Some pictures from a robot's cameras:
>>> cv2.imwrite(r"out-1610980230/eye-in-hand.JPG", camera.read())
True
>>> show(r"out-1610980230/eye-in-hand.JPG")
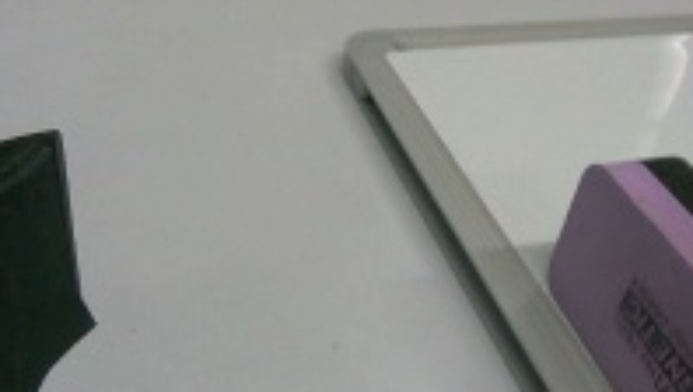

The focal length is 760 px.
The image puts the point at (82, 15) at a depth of 0.357 m.
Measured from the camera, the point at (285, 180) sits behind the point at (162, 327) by 0.054 m.
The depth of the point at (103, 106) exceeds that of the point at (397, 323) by 0.072 m.
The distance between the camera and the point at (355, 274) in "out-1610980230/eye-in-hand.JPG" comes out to 0.243 m.
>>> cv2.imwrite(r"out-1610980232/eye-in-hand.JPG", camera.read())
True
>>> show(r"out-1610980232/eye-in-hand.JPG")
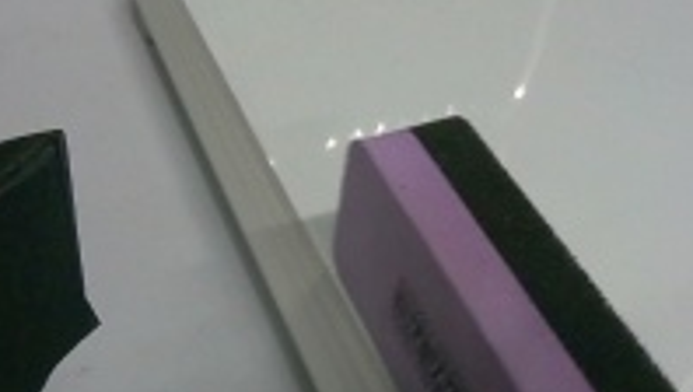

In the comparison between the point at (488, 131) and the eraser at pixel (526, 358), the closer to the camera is the eraser at pixel (526, 358).
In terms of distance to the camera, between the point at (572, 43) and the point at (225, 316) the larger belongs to the point at (572, 43).
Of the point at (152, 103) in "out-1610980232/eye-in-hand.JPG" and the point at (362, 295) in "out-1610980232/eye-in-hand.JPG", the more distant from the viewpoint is the point at (152, 103) in "out-1610980232/eye-in-hand.JPG".
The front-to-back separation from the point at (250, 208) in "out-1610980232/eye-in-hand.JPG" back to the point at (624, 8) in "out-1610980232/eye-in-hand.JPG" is 0.090 m.
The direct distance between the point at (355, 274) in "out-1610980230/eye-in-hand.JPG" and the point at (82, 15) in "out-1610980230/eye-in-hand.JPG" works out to 0.204 m.
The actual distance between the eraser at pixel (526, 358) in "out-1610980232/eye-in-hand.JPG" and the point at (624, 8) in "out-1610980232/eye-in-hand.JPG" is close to 0.221 m.
